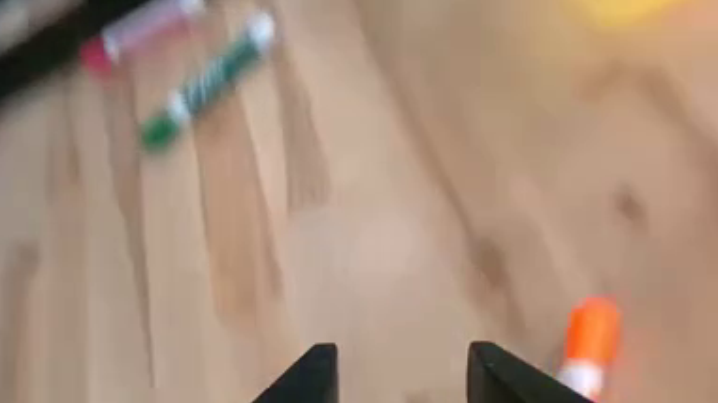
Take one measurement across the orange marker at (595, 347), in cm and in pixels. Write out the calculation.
Physical size ~ 2.1 cm
Edge pixels: (563, 342), (617, 352)
Size in pixels = sqrt((617 - 563)**2 + (352 - 342)**2) = 55 px
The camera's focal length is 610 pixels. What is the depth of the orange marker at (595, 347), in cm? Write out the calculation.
Depth = focal length * physical size / size in pixels = 610 * 2.1 / 55 = 23.3 cm
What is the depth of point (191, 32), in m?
0.50
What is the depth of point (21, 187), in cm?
49.2
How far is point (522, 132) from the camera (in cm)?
31.9
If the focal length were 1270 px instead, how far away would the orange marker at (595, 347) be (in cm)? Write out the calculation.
Depth = focal length * physical size / size in pixels = 1270 * 2.1 / 55 = 48.5 cm
